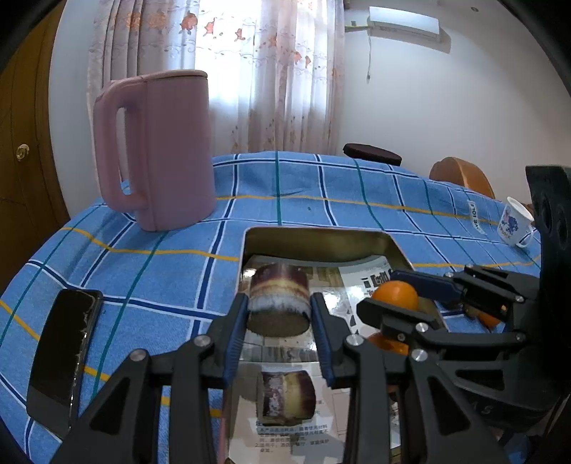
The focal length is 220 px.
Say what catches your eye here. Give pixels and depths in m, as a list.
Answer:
- brown cane chunk (279, 296): 0.100 m

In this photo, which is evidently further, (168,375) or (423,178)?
(423,178)

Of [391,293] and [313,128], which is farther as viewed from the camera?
[313,128]

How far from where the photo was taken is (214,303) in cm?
17.9

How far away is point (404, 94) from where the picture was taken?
1674mm

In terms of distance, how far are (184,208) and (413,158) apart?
2.56 metres

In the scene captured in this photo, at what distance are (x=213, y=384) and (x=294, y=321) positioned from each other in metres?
0.05

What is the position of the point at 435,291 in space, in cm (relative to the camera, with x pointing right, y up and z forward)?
(11.2, -3.4, 12.4)

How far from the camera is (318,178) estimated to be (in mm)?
372

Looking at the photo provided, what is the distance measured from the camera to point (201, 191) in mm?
288

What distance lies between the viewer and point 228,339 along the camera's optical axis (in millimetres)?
78

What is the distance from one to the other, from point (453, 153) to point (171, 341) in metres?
2.77

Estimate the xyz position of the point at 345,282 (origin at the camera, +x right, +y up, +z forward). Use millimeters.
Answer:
(67, -38, 211)

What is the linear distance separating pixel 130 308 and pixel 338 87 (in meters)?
2.51

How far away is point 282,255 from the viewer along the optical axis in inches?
8.83

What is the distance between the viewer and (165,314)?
0.16 m

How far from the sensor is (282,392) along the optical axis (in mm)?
96

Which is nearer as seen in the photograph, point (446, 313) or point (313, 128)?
point (446, 313)
